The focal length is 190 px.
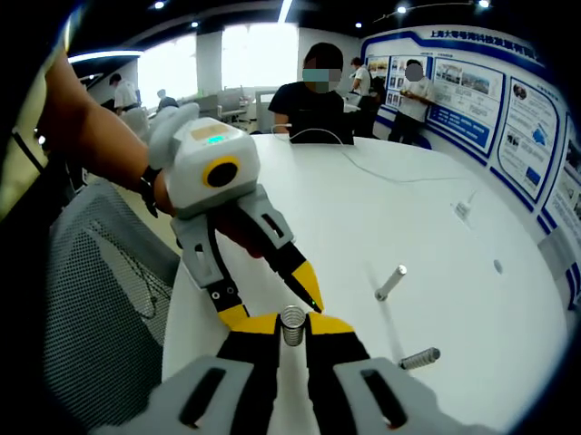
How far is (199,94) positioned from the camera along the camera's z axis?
10.956 feet

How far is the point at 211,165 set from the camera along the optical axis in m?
0.11

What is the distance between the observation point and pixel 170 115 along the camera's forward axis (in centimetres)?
9.9

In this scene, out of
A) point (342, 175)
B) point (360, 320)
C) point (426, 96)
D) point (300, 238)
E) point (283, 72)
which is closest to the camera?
point (360, 320)

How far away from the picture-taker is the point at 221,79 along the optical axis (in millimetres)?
3232

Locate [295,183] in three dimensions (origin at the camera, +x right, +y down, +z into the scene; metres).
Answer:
(0.004, -0.086, 0.396)

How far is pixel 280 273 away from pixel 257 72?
4.76 m

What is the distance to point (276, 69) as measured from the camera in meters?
3.29

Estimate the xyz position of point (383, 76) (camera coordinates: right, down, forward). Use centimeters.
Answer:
(177.7, -292.7, 261.8)

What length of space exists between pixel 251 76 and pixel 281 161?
439.7 cm

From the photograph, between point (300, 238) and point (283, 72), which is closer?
point (300, 238)

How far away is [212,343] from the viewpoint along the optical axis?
15.8cm

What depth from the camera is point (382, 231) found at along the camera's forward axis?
295mm

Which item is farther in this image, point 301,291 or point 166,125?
point 301,291

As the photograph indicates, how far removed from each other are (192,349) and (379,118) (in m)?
4.30

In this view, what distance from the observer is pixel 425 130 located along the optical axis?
2.07 metres

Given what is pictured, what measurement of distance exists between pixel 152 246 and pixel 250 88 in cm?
467.8
